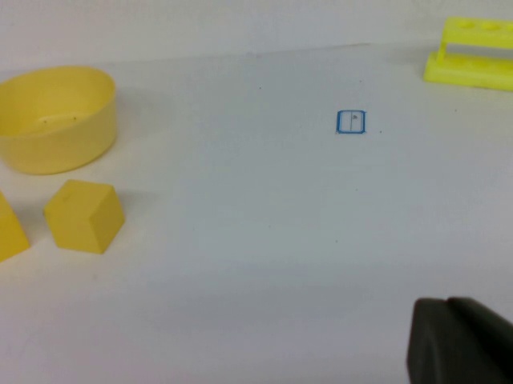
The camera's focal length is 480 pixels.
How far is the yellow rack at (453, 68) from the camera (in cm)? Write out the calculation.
Actual size ≈ 6.9 cm
Edge pixels: (468, 85), (472, 18)
Apparent size = √((472 - 468)² + (85 - 18)²) = 67 px
Depth = focal length × actual size / apparent size = 480 × 6.9 / 67 = 49.4 cm
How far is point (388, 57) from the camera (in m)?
0.569
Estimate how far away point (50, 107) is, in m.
0.497
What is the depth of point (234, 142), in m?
0.460
